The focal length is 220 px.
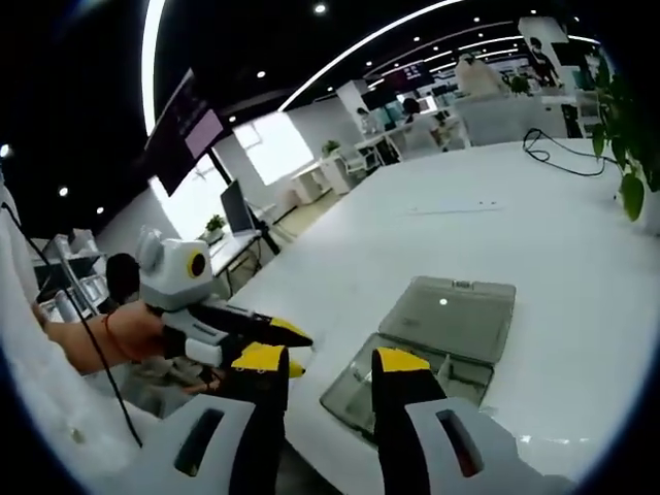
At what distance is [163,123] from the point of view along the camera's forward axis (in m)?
0.643

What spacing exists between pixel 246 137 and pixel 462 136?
4.745 meters

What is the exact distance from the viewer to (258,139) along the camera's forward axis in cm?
460.0

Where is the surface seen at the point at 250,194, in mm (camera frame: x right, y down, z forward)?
(-1849, -1337, 4647)

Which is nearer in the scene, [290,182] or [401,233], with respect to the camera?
[401,233]

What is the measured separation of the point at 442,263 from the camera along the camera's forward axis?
0.355 metres

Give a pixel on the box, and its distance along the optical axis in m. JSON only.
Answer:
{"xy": [446, 328], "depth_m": 0.229}

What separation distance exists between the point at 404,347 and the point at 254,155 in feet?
17.579

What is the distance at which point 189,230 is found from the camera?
3.958m

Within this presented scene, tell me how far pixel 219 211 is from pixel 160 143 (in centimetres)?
389.0

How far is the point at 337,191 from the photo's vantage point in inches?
161.08

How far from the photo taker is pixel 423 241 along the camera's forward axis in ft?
1.437

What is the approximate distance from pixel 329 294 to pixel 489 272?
1.037 ft

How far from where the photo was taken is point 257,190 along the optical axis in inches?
185.94

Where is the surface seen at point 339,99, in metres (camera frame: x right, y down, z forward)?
(0.275, -4.727, 5.545)

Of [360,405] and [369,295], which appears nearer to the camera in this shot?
[360,405]

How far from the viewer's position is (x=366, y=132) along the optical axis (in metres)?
3.843
